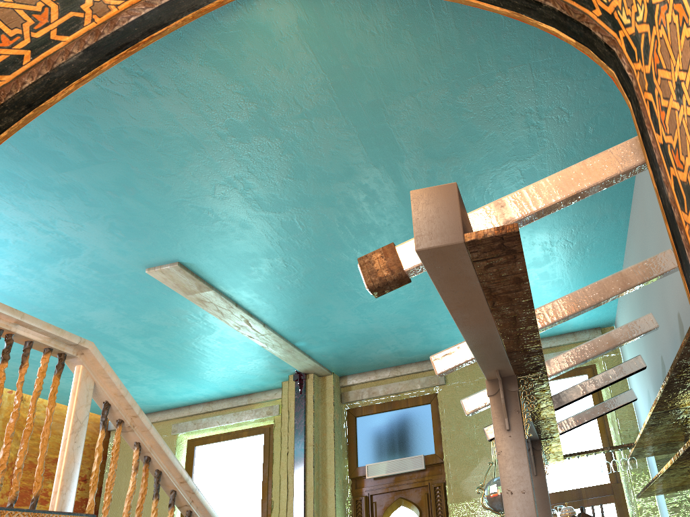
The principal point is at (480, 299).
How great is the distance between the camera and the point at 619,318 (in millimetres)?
8287

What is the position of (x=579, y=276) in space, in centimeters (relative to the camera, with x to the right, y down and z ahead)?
(121, -29, 721)

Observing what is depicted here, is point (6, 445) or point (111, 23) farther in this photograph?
point (6, 445)

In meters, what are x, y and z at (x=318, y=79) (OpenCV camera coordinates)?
(-1.14, -1.49, 3.88)

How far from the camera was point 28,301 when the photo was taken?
233 inches

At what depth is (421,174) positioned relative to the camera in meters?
4.95

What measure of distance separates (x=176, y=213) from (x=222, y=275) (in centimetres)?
114

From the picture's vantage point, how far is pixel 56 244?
16.8 feet

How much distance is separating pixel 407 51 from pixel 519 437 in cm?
258

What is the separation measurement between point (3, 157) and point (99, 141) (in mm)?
699

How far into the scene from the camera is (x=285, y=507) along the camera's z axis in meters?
8.35

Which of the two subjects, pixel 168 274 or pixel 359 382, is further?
pixel 359 382

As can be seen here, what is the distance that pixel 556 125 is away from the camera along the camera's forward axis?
4.63m

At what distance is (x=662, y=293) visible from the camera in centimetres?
521

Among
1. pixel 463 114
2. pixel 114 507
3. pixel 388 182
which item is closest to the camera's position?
pixel 463 114

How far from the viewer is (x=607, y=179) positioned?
96.3 inches

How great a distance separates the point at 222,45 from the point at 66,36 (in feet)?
2.76

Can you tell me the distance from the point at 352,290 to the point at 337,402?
9.99ft

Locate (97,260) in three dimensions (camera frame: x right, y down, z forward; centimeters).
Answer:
(-366, -37, 543)

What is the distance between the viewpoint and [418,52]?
3.80 metres

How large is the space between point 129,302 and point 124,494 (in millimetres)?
4689

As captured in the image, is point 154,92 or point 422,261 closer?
point 422,261

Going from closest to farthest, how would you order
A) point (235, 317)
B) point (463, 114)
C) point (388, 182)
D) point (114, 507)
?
point (463, 114), point (388, 182), point (235, 317), point (114, 507)
